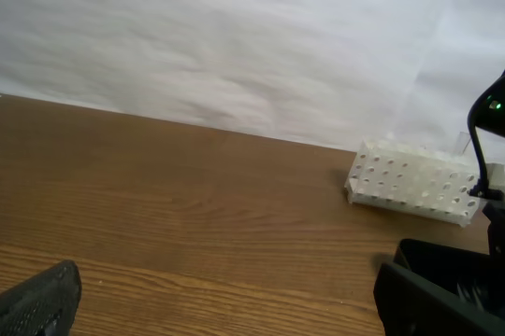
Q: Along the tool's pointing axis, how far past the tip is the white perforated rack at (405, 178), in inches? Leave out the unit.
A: 13.5
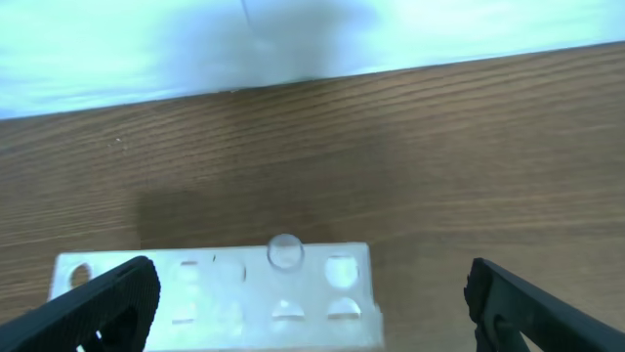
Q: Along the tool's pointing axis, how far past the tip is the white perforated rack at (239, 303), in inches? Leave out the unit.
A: 2.0
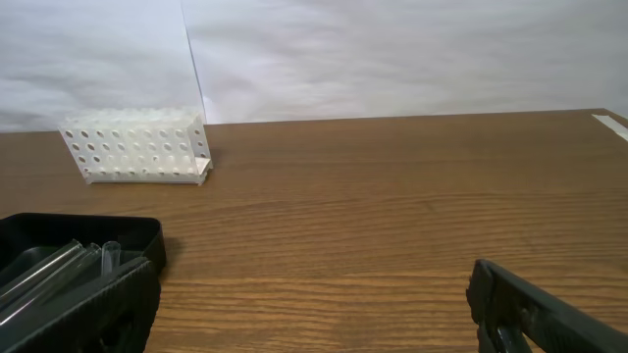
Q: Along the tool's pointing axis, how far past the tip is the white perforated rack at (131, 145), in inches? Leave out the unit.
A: 13.4
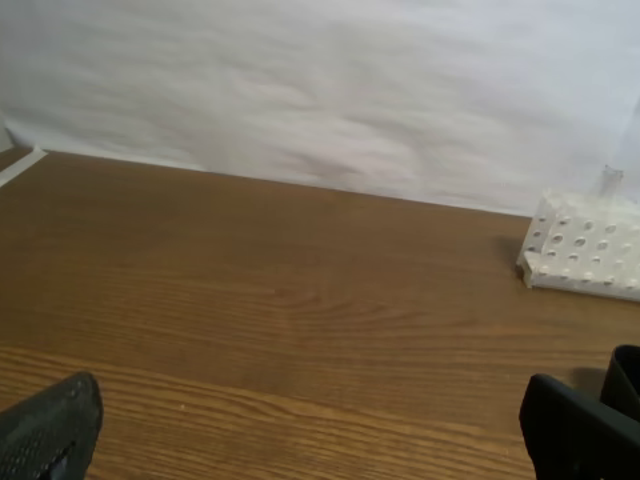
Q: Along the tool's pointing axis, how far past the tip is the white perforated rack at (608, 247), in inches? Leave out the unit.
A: 12.7
